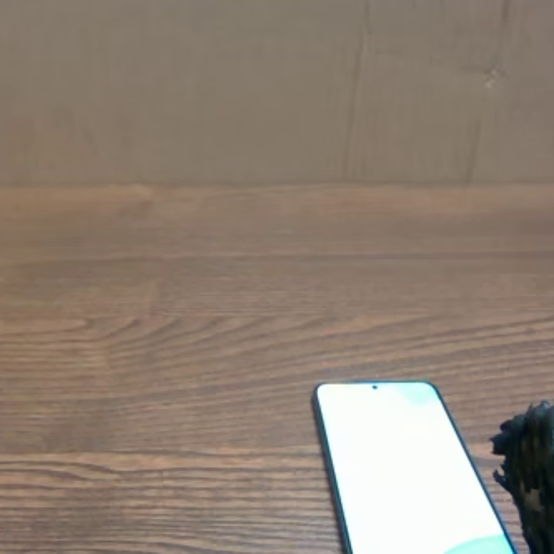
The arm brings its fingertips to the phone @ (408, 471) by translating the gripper 9.8 cm right, 14.9 cm down and 12.9 cm forward.
